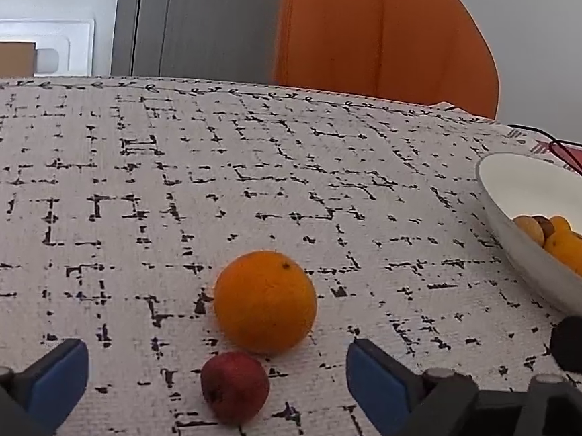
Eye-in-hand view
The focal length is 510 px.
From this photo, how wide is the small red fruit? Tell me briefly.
Probably around 2.3 cm.

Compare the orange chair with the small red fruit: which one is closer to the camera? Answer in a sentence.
It's the small red fruit.

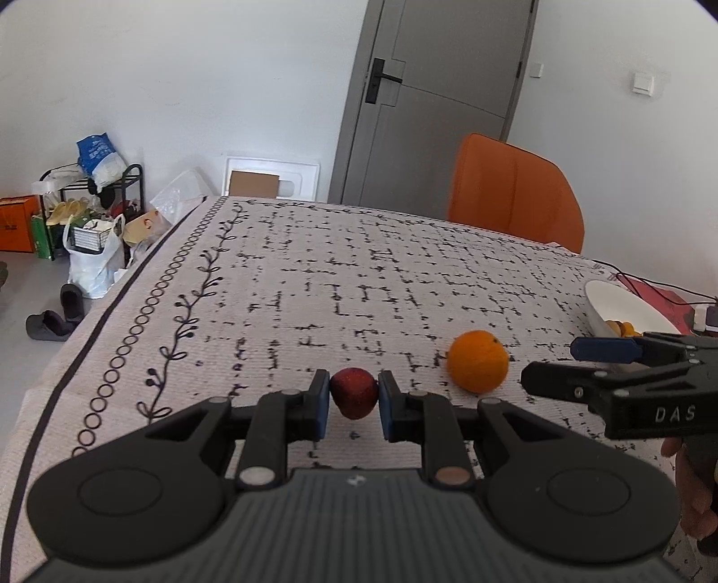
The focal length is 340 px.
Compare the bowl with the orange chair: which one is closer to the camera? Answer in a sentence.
It's the bowl.

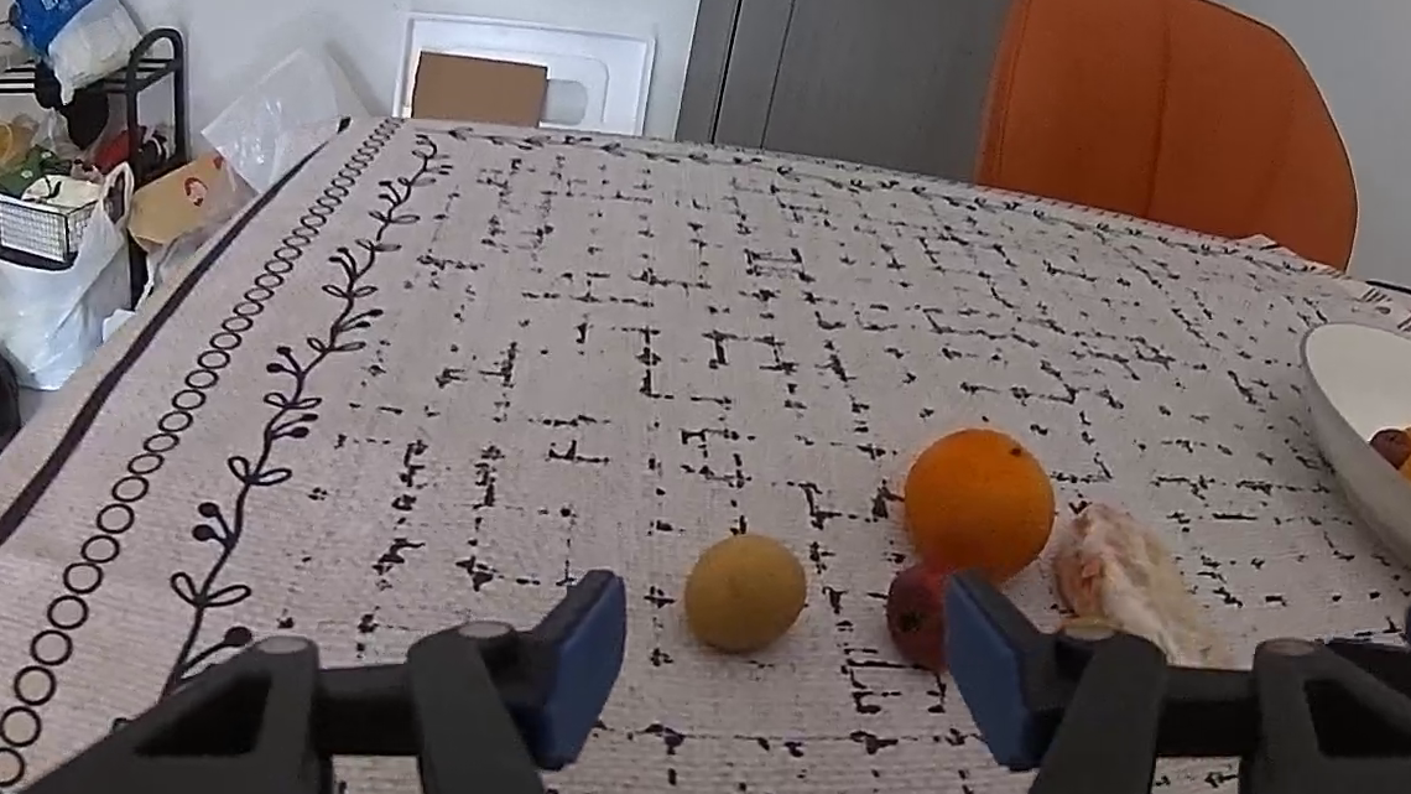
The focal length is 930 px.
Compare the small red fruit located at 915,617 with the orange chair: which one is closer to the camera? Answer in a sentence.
It's the small red fruit.

